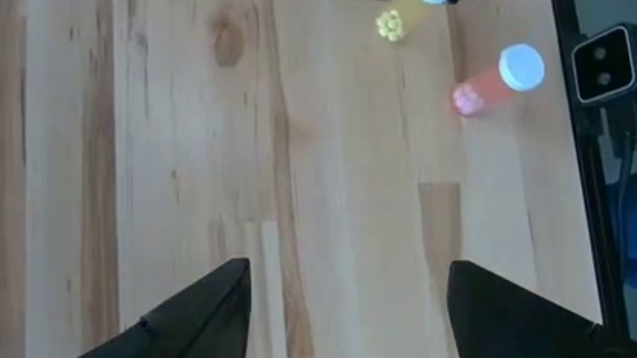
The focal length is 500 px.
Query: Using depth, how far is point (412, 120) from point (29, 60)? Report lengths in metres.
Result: Approx. 0.230 metres
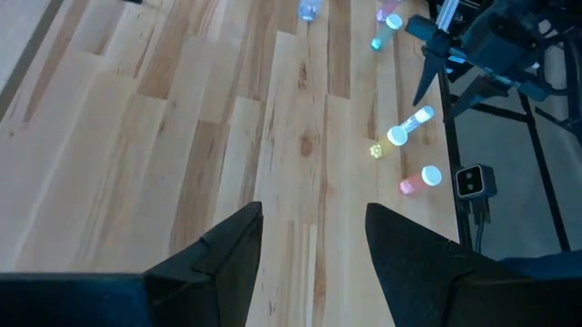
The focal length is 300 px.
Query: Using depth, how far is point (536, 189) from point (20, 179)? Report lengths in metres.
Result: Approx. 2.247 metres
